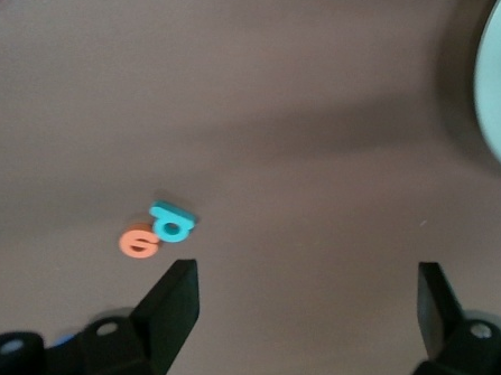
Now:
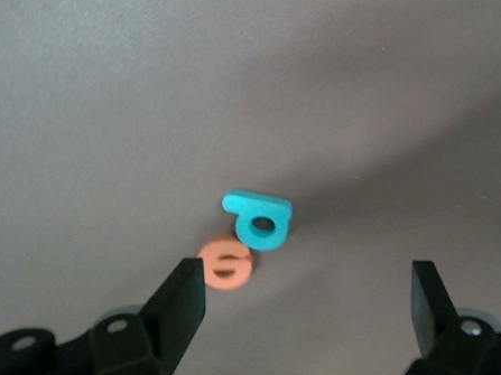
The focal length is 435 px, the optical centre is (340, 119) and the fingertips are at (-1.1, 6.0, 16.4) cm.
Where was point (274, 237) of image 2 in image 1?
[177, 236]
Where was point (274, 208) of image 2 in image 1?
[182, 220]
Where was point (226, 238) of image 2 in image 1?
[145, 230]
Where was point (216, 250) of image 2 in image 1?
[137, 235]
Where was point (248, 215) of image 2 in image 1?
[164, 220]
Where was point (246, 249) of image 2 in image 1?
[156, 238]
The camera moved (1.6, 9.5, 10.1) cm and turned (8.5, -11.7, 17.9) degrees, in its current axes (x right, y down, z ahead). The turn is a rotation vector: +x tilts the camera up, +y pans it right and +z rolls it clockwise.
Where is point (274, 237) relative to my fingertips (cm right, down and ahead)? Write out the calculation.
In image 1: (177, 236)
Lens distortion: small
With the camera's turn undone = (177, 236) rotated by (-8.5, 11.7, -17.9) degrees = (318, 333)
Parallax in y = 333 - 237 = 96 px
Pixels from centre = 333 - 119 = 214 px
Depth = (focal length * move down - pixels from centre * move ahead) / parallax = (435 * 9.5 - 214 * 10.1) / 96 = (4132.5 - 2161.4) / 96 = 1971.1 / 96 = 20.5 cm
Right of the camera = (x - centre x) * depth / focal length = (274 - 340) * 20.5 / 435 = -3.1 cm
Down from the camera = (y - centre y) * depth / focal length = (237 - 119) * 20.5 / 435 = 5.6 cm
From the fingertips = (right, down, depth) - fingertips = (-3.1, 5.6, 20.5) - (-1.1, 6.0, 16.4) = (-2.0, -0.4, 4.1) cm
Would the fingertips close on that exact spot? no
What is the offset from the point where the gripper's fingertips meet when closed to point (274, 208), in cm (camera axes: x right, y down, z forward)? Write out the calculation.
In image 1: (182, 220)
Lens distortion: small
With the camera's turn undone = (182, 220) rotated by (-8.5, 11.7, -17.9) degrees = (318, 315)
Parallax in y = 315 - 208 = 107 px
Pixels from centre = 315 - 119 = 196 px
Depth = (focal length * move down - pixels from centre * move ahead) / parallax = (435 * 9.5 - 196 * 10.1) / 107 = (4132.5 - 1979.6) / 107 = 2152.9 / 107 = 20.1 cm
Right of the camera = (x - centre x) * depth / focal length = (274 - 340) * 20.1 / 435 = -3.0 cm
Down from the camera = (y - centre y) * depth / focal length = (208 - 119) * 20.1 / 435 = 4.1 cm
From the fingertips = (right, down, depth) - fingertips = (-3.0, 4.1, 20.1) - (-1.1, 6.0, 16.4) = (-1.9, -1.9, 3.7) cm
Would the fingertips close on that exact spot? no
